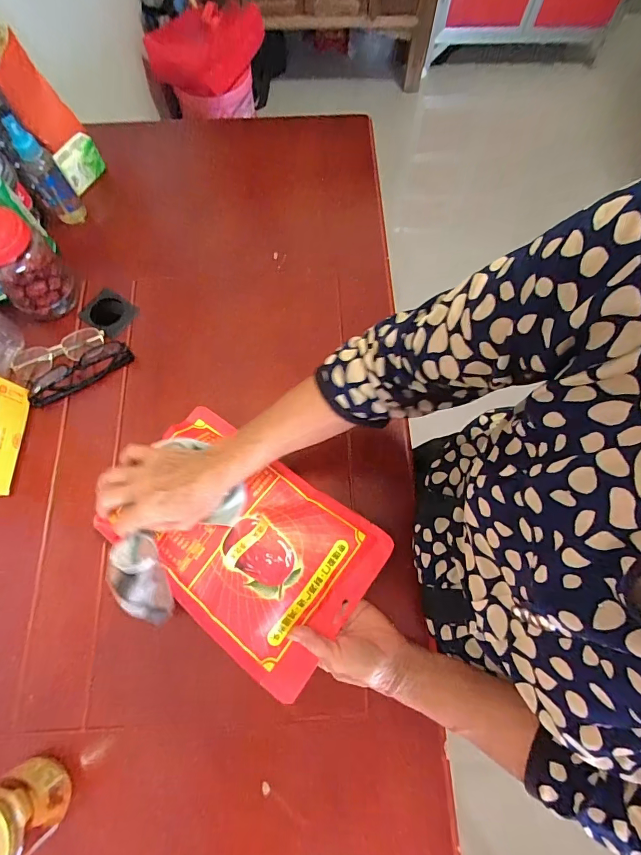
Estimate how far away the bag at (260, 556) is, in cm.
44.6
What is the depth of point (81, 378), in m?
0.53
